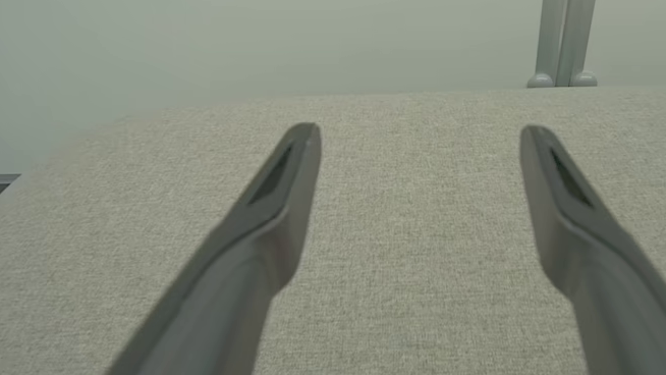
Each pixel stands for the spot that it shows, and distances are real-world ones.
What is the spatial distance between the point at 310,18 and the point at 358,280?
1.718ft

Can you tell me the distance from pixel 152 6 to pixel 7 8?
21.5cm

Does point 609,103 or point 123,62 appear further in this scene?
point 123,62

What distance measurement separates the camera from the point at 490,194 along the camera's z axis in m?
0.309

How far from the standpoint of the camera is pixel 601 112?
378mm

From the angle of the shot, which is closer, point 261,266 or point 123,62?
point 261,266

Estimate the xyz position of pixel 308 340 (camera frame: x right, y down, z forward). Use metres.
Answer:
(-0.011, 0.072, 0.253)

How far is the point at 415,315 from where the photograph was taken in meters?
0.252

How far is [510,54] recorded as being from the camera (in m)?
0.703

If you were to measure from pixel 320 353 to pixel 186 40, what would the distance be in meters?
0.620

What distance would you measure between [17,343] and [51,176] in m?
0.172

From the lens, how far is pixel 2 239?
0.360m

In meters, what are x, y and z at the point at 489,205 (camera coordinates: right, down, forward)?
(0.096, 0.011, 0.302)

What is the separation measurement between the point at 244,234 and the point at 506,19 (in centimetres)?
69.1

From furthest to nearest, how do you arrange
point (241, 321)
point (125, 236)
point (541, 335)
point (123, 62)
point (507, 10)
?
point (123, 62) → point (507, 10) → point (125, 236) → point (541, 335) → point (241, 321)

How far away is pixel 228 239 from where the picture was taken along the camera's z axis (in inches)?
3.11

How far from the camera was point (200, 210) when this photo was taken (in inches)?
13.41

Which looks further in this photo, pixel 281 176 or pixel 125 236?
pixel 125 236

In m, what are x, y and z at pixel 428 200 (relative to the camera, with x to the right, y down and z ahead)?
(0.060, 0.008, 0.312)

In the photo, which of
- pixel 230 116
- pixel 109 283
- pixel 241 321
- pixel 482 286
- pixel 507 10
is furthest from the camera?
pixel 507 10

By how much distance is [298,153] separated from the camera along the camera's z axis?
0.318 feet

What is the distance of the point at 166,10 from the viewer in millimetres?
724

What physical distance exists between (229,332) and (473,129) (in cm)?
33.5
